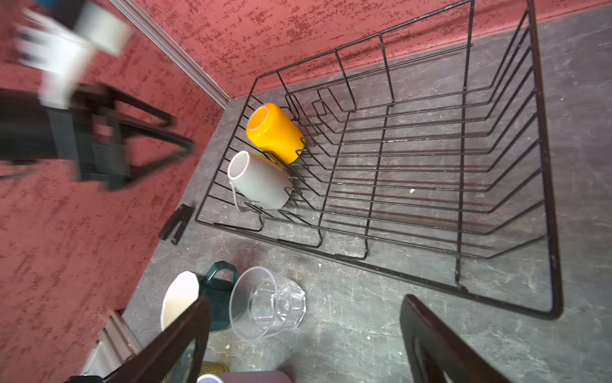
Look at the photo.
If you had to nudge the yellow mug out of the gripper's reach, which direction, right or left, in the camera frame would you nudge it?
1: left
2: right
1

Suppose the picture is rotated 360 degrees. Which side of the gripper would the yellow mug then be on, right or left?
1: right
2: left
2

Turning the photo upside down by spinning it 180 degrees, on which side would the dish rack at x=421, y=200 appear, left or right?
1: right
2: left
2

